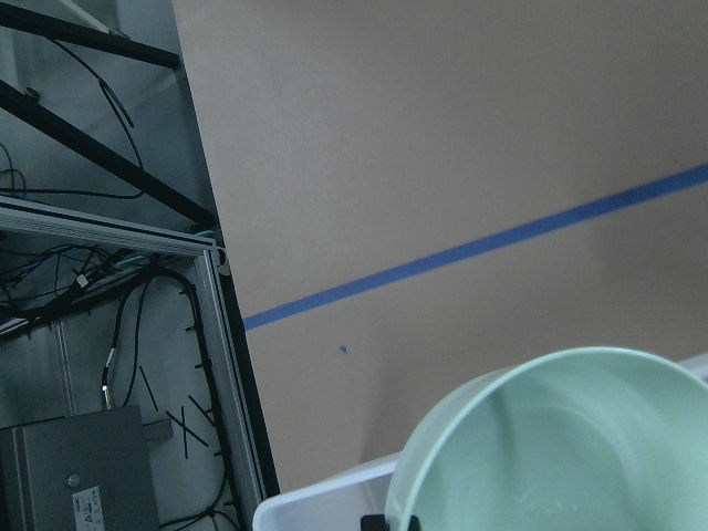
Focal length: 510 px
camera-nearest of the mint-green bowl near [553, 444] and the spot at [392, 499]	spot at [392, 499]
closer: the spot at [204, 410] or the spot at [454, 176]	spot at [454, 176]
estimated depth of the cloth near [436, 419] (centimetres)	not in this picture
